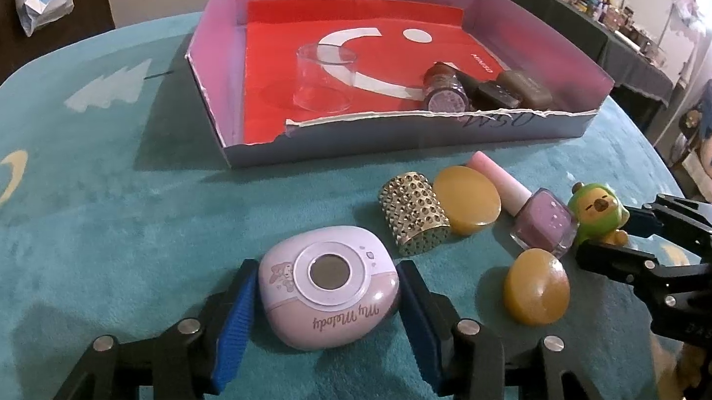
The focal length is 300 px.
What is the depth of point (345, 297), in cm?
9.7
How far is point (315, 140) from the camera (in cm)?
14.1
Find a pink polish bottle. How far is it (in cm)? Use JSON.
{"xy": [546, 225], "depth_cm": 12.6}
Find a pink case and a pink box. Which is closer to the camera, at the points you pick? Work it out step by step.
Pink case: pixel (308, 317), depth: about 9.3 cm
Pink box: pixel (519, 39), depth: about 26.5 cm
Depths: 9.3 < 26.5
Answer: pink case
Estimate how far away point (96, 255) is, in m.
0.119
